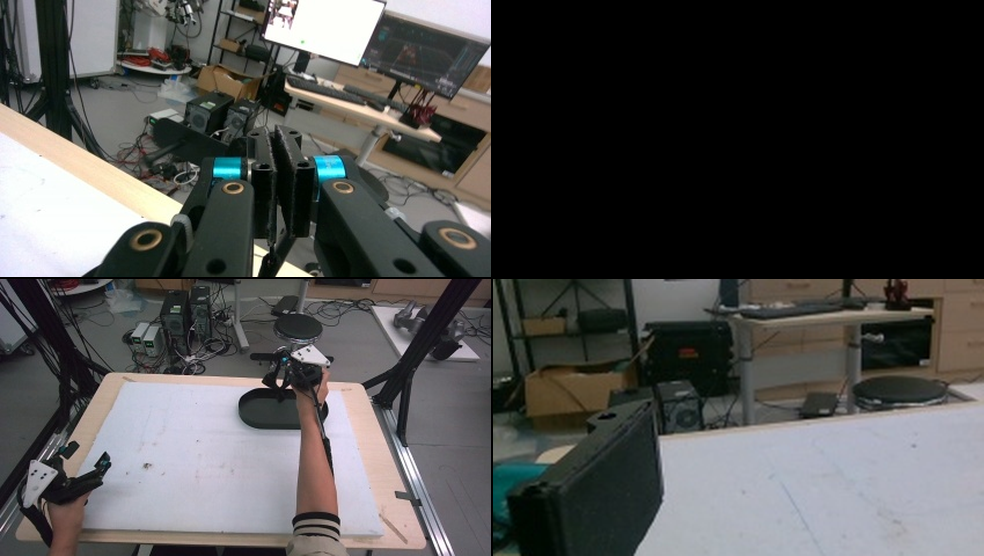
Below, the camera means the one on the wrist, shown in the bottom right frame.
Please verify whether the lens is less than 5 m from the point at (938, 294). Reply YES or NO.

YES

What's the distance between the point at (938, 294) and the point at (832, 302)? A rough figure will do.

1.2 m

Which one is closer up, the point at (517, 422) or the point at (832, 302)?

The point at (832, 302)

From where this photo was taken, how far away is the point at (743, 508)? A rough figure will do.

0.3 m

Find the distance between the point at (580, 324) and the camera. A rough figure will do.

2.9 m

How far into the scene is the point at (934, 317), counting from the camera? A rough figure will do.

2.7 m

